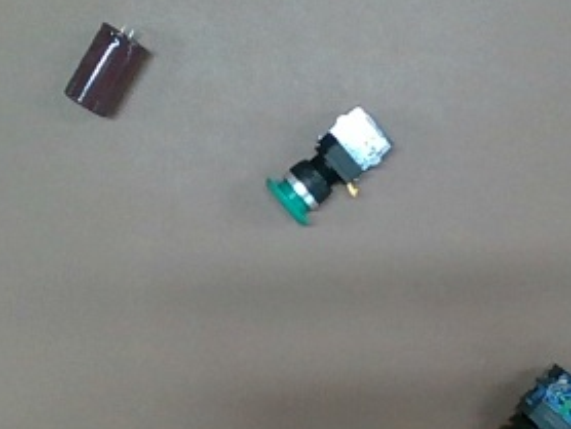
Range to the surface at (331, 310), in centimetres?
53.3
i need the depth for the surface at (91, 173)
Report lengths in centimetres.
53.5
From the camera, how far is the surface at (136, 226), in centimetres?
53.6
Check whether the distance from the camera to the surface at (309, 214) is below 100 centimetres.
Yep.
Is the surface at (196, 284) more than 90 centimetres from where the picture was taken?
Nope.
